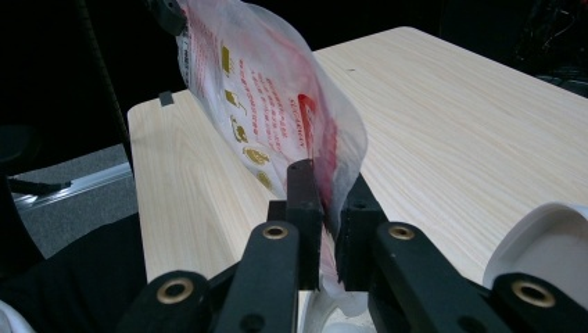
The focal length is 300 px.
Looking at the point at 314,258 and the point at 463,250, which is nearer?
the point at 314,258

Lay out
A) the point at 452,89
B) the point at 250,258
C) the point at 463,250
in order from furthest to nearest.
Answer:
the point at 452,89 > the point at 463,250 > the point at 250,258

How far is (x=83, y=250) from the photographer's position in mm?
391

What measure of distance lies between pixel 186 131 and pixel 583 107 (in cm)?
55.0

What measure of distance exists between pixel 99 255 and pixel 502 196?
47.8 centimetres

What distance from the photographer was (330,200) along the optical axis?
88 mm

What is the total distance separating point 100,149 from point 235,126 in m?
1.408

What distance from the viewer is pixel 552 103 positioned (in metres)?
0.415

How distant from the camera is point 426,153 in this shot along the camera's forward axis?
1.206 ft

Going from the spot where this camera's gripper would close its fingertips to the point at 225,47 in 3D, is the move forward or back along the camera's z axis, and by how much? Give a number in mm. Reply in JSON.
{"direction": "forward", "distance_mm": 37}

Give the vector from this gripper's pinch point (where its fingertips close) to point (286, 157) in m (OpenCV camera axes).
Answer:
(-0.012, -0.011, 0.038)

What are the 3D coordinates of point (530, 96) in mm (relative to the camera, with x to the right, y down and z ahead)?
(342, -100, 431)

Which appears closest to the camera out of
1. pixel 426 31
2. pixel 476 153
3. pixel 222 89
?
pixel 222 89

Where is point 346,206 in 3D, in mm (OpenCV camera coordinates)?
(14, 11, 81)

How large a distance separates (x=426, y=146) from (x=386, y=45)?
12.03 inches

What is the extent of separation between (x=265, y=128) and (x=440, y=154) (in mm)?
282

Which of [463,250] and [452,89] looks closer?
[463,250]

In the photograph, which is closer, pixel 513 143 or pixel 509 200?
pixel 509 200

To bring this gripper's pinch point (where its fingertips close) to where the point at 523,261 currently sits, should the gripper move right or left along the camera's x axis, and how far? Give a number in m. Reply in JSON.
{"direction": "right", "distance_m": 0.088}

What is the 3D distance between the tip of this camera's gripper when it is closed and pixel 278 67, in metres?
0.048

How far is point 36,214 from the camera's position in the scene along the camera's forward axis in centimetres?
114.8

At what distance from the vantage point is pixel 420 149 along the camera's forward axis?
1.227 ft

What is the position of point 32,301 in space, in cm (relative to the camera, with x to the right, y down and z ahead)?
(-28.5, 14.8, 32.7)

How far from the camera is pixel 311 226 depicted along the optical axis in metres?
0.079

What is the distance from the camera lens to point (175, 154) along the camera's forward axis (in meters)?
0.408

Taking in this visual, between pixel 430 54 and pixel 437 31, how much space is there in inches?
40.70

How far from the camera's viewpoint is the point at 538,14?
136.0 cm
